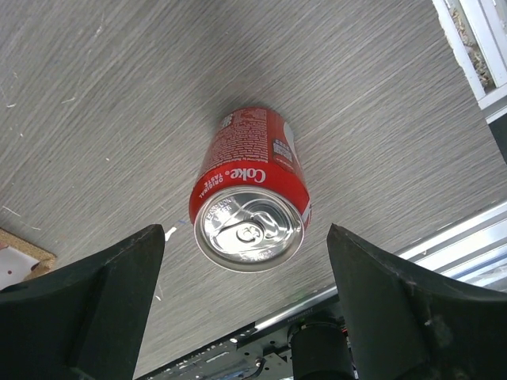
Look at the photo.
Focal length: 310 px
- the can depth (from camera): 144 mm
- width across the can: 62 mm
